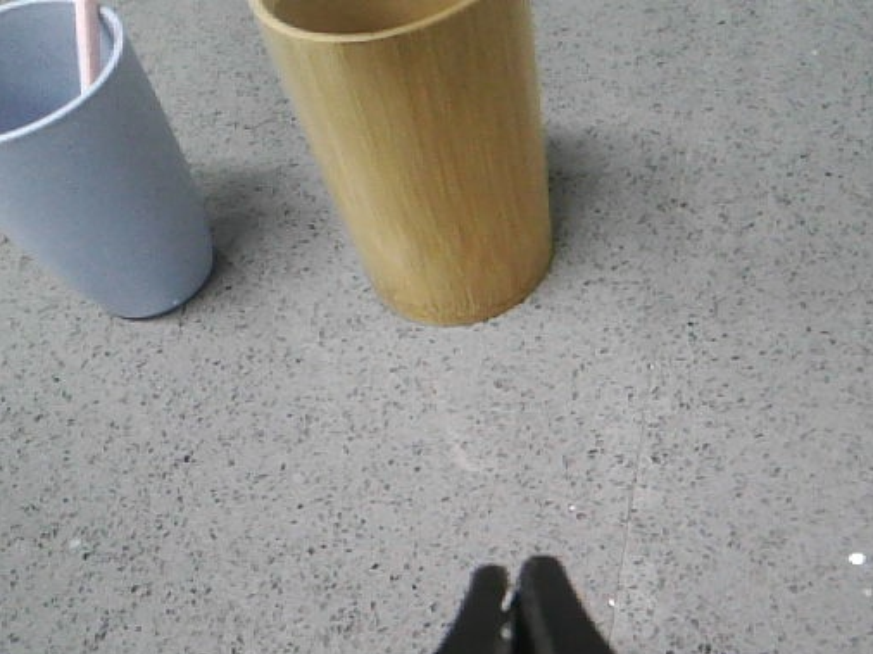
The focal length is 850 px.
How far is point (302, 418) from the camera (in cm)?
32.0
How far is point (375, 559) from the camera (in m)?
0.29
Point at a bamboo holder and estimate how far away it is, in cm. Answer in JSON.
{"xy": [414, 94], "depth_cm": 24.0}
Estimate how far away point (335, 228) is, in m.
0.37
